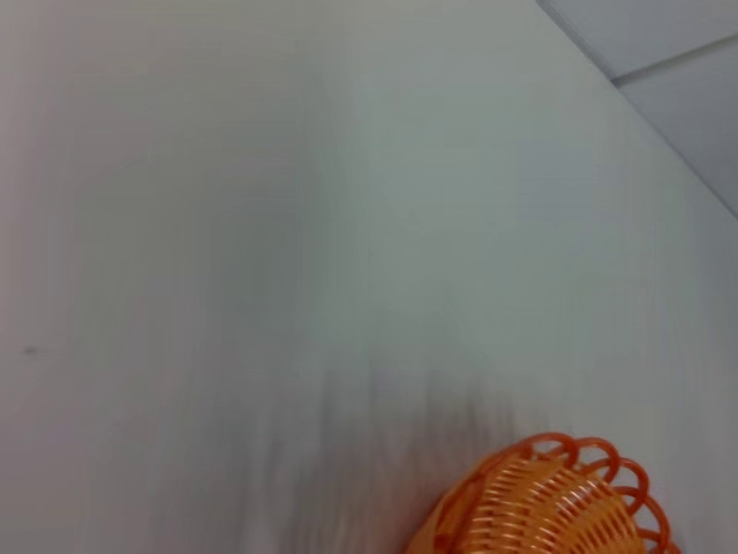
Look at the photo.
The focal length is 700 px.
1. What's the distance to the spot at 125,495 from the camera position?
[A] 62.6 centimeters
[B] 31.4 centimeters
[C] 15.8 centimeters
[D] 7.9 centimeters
C
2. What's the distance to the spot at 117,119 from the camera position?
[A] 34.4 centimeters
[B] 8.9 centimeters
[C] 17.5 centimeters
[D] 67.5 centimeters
C
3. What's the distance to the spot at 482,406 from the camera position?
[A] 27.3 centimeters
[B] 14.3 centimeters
A
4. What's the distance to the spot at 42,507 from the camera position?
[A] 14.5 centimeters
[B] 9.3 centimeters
A
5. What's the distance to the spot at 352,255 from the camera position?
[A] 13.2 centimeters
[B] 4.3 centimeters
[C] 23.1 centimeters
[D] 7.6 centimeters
C
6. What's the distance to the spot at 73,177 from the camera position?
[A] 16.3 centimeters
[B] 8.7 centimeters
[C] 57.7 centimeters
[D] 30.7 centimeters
A
